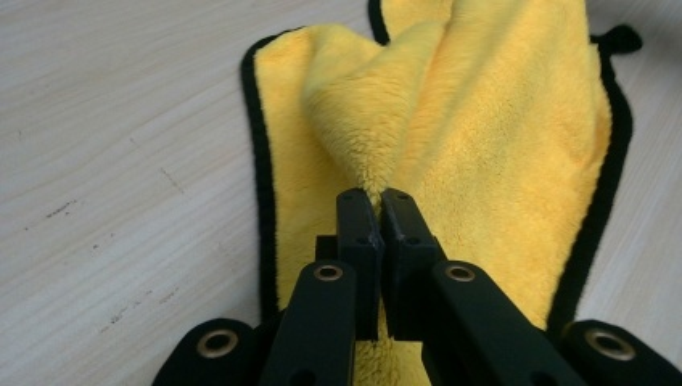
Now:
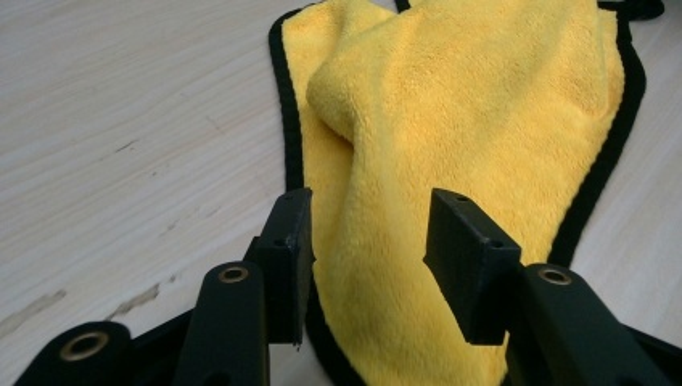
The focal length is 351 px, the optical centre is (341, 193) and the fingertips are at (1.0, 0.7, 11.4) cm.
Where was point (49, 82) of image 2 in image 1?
out of view
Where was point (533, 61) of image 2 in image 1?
[525, 101]
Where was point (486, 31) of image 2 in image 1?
[479, 66]
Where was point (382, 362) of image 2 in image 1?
out of view
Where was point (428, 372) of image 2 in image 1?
out of view
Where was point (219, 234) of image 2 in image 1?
[177, 324]
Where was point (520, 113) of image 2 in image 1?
[515, 159]
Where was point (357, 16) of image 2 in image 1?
[337, 45]
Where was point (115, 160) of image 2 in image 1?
[45, 228]
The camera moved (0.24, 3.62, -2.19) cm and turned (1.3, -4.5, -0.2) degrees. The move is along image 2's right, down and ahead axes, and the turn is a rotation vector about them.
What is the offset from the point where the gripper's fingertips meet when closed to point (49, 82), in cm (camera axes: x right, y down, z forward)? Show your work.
In image 1: out of view, so can't triangulate
Depth by eye ≈ 21.1 cm
Right of the camera ≈ -17.8 cm
Down from the camera ≈ -6.7 cm
From the fingertips = (right, down, depth) - fingertips = (-17.8, -6.7, 21.1) - (1.0, 0.7, 11.4) = (-18.8, -7.4, 9.7) cm
Would closing now pinch that exact spot? no
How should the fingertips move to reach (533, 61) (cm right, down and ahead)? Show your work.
In image 1: (525, 101)
Lens distortion: small
With the camera's turn undone = (525, 101) rotated by (-1.3, 4.5, 0.2) degrees = (561, 106)
Shift in y = 106 - 61 = 45 px
Pixels from centre = 106 - 193 = -87 px
Depth = (focal length × move down - pixels from centre × move ahead) / shift = (351 × 3.62 - (-87) × (-2.19)) / 45 = (1270.62 - 190.53) / 45 = 1080.09 / 45 = 24.0 cm
Right of the camera ≈ 13.3 cm
Down from the camera ≈ -9.1 cm
From the fingertips = (right, down, depth) - fingertips = (13.3, -9.1, 24.0) - (1.0, 0.7, 11.4) = (12.3, -9.8, 12.6) cm
Would closing now pinch that exact spot? no
